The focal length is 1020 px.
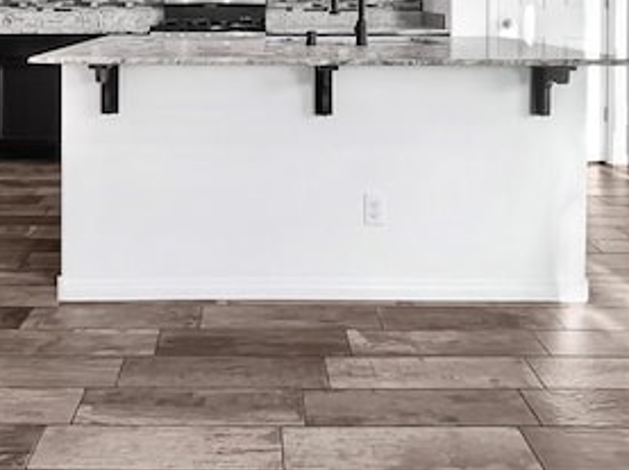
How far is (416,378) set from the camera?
283 cm

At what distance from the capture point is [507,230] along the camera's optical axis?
3594mm

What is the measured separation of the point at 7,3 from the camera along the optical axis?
6.85m

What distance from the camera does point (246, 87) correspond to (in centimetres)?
346

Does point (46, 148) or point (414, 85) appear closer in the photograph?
point (414, 85)

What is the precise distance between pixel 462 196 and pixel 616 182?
105 inches

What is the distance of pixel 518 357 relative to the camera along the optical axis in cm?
302

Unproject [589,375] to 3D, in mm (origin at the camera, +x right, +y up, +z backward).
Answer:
(745, -378, -2884)

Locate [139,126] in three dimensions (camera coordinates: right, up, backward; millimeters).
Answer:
(-603, 375, -3458)

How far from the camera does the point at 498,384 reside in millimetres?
2795

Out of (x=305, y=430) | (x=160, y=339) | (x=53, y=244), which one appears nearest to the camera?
(x=305, y=430)

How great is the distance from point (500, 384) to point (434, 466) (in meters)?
0.57

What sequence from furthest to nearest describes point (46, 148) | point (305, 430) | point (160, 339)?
point (46, 148) → point (160, 339) → point (305, 430)

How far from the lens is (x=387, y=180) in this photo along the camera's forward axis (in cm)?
354

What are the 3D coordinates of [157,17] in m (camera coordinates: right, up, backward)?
(-1.08, 1.50, -6.86)

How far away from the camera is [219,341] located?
3.11 metres

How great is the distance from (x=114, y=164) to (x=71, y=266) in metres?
0.39

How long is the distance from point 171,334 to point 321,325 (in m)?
0.48

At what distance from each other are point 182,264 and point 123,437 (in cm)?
122

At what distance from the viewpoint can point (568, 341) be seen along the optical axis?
317cm

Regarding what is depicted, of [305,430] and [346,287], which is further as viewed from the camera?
[346,287]

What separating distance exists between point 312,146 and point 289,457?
1442 millimetres

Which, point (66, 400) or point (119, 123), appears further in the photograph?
point (119, 123)
